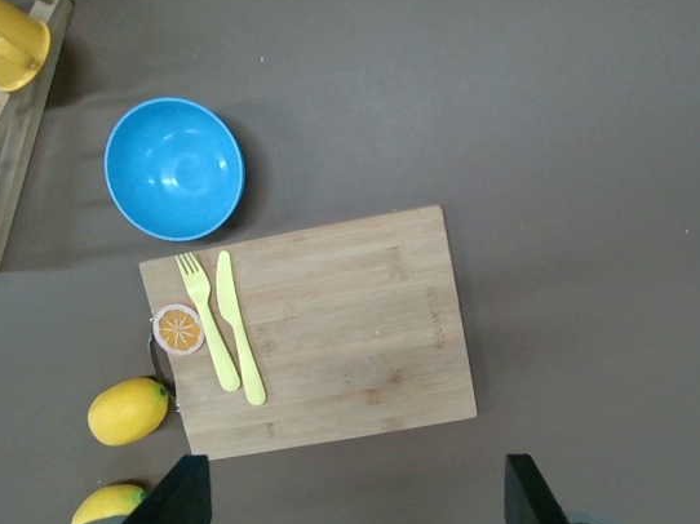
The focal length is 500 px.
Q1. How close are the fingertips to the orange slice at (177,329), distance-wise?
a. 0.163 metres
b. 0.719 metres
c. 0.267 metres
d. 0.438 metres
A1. d

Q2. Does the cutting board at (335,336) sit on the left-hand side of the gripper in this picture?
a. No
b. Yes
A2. b

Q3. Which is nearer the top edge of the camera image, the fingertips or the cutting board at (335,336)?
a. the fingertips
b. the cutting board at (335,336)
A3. b

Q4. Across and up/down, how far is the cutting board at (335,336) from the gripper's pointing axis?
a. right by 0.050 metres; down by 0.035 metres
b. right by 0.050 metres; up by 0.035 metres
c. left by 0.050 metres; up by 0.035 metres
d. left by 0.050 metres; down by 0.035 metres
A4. d

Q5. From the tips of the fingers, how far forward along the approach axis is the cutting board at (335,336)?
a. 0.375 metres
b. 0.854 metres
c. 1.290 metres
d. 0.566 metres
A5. a

